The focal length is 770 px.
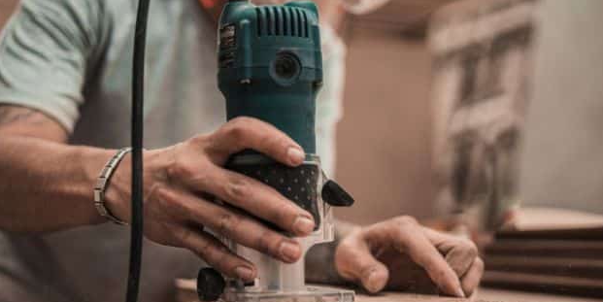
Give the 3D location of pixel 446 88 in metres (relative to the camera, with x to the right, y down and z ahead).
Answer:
(0.39, -0.17, 2.06)

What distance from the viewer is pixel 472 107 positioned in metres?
2.27

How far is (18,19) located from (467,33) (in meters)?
1.52

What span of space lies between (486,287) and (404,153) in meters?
0.73

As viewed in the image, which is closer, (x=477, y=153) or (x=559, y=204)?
(x=559, y=204)

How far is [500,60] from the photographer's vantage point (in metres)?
2.21

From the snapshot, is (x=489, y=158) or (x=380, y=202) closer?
(x=380, y=202)

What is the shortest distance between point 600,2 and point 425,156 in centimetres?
53

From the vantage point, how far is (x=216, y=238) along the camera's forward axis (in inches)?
22.7

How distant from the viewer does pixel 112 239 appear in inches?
37.2

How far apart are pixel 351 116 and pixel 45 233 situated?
772 mm

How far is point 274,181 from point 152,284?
17.6 inches

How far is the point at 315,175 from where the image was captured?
56 centimetres

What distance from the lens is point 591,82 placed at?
1.53 meters

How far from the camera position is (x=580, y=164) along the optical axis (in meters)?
1.47

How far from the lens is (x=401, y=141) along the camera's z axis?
174 centimetres

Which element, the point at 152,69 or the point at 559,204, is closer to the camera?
the point at 152,69

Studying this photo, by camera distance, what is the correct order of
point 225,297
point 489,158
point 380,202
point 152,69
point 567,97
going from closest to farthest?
point 225,297 → point 152,69 → point 380,202 → point 567,97 → point 489,158

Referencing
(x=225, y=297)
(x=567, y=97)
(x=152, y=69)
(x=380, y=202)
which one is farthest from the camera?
(x=567, y=97)

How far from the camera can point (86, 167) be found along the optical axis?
68 cm

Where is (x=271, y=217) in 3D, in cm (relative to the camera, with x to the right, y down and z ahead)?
(-2, 5, 53)

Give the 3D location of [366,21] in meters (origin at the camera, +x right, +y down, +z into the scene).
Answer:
(0.11, -0.22, 1.29)

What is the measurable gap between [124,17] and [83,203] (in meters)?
0.29
